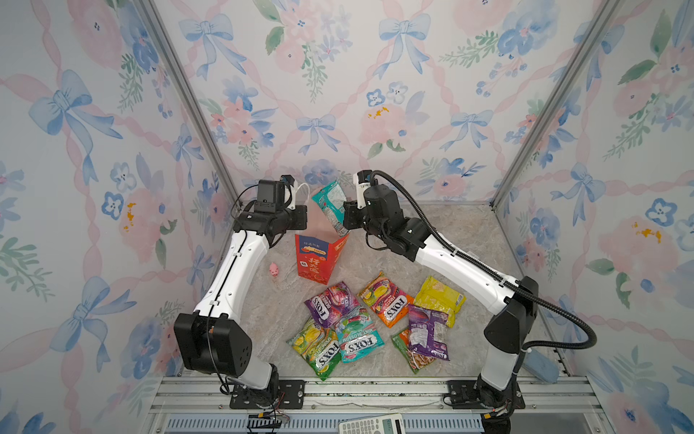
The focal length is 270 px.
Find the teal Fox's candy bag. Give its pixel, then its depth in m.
(357, 335), 0.826 m
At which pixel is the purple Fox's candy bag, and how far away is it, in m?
(326, 308), 0.868 m
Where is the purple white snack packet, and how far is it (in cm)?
(427, 327), 83.7 cm
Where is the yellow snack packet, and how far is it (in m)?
(433, 294), 0.919 m
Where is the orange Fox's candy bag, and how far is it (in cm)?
(392, 304), 90.3 cm
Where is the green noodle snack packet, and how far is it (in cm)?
(416, 361), 80.1 cm
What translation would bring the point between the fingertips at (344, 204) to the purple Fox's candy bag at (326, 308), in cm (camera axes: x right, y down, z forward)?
-6.2, 32.6, 10.4
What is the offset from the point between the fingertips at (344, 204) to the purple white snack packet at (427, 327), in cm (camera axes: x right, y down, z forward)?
25.6, 37.6, 7.3
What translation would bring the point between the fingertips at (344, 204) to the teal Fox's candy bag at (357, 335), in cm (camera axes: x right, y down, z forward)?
3.8, 39.5, 6.2
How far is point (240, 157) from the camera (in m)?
1.083
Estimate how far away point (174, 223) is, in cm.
82.3
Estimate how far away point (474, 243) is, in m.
1.093
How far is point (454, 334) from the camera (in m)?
0.869
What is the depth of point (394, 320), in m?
0.882
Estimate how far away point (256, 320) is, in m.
0.890
